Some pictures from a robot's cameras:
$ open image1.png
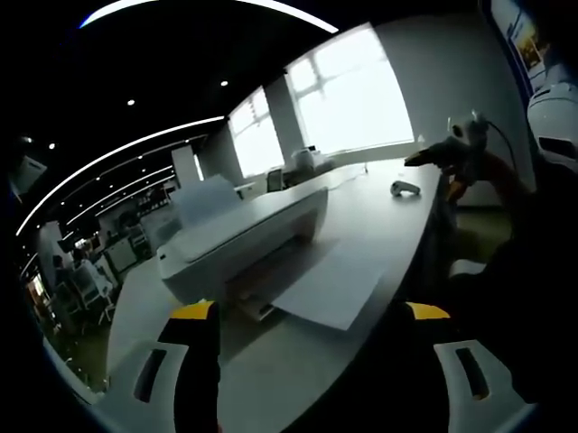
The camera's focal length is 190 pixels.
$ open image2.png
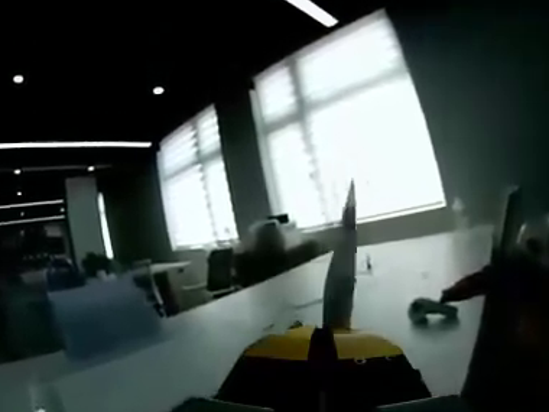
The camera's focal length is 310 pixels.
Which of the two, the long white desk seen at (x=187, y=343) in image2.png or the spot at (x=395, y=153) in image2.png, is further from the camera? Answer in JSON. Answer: {"answer": "spot at (x=395, y=153) in image2.png"}
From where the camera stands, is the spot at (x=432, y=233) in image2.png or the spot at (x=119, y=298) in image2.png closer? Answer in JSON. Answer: {"answer": "spot at (x=119, y=298) in image2.png"}
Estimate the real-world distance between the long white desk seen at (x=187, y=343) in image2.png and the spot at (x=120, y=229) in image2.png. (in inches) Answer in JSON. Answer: {"answer_in": 240.3}
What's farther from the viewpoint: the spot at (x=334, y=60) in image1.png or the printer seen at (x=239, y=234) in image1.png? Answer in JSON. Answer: {"answer": "spot at (x=334, y=60) in image1.png"}
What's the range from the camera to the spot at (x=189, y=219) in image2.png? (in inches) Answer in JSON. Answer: {"answer_in": 176.9}
